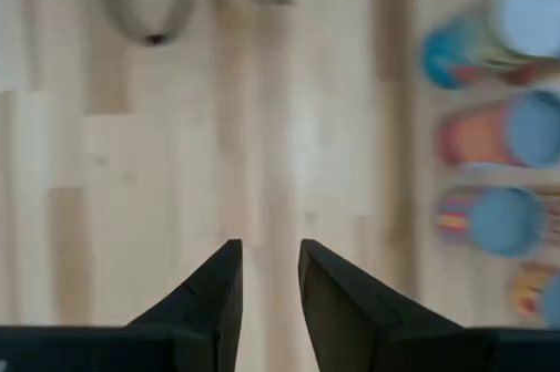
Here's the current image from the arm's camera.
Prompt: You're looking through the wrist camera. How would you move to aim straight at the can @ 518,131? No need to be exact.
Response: right 0.21m, then up 0.00m

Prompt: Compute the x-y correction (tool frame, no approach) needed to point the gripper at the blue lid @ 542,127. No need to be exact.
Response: right 0.23m, then up 0.01m

